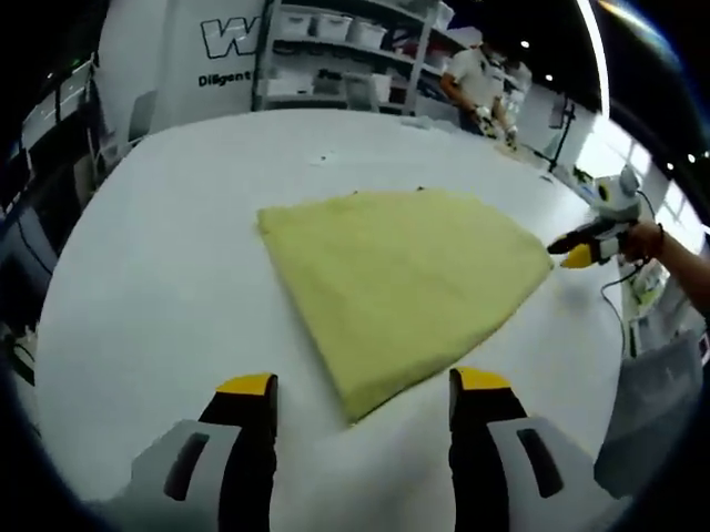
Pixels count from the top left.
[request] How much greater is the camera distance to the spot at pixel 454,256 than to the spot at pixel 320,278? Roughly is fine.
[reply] 56 mm
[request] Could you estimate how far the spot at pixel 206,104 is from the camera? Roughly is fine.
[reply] 1493 mm
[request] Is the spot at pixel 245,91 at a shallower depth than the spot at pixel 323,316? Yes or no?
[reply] no
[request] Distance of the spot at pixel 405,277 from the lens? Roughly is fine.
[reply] 203 mm
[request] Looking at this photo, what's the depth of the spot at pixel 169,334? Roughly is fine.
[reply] 126 mm
